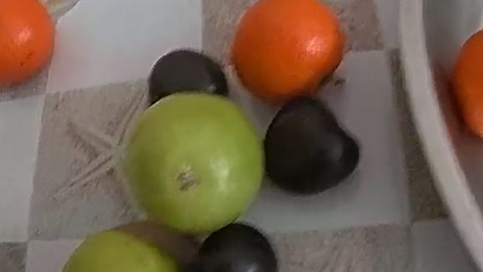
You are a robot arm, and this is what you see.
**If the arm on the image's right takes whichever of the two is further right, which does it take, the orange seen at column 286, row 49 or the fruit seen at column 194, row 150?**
the orange

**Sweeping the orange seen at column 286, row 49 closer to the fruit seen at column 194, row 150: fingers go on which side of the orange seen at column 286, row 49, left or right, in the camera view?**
right

